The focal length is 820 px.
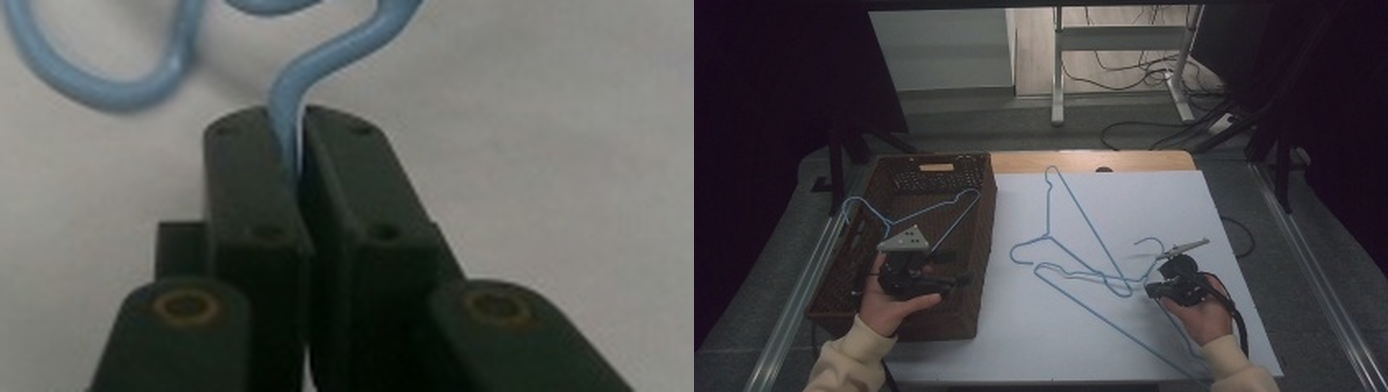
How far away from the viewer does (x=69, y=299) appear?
0.421 ft

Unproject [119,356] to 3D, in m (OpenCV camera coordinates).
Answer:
(-0.018, 0.013, 0.063)

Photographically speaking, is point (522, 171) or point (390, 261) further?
point (522, 171)

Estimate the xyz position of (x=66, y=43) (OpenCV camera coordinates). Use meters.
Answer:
(-0.048, -0.026, 0.134)

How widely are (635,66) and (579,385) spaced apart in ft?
0.27

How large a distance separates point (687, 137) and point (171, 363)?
99 millimetres

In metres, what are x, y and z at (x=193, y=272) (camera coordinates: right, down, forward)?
(-0.016, 0.008, 0.083)

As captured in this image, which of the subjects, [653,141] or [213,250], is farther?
[653,141]

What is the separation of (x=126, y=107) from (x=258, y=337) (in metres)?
0.07

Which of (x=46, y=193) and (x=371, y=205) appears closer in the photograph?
(x=371, y=205)

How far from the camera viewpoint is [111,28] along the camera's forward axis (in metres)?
0.13

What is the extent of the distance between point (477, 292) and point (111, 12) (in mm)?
88

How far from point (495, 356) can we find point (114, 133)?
8.5cm

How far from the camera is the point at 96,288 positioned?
129 millimetres

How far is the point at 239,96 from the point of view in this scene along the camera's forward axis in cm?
13.3

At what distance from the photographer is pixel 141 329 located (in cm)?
6.7

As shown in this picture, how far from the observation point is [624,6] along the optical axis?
137 millimetres

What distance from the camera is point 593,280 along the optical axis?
131mm

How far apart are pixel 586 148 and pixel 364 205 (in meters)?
0.06

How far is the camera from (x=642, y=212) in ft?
0.43

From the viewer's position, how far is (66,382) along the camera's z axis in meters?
0.13
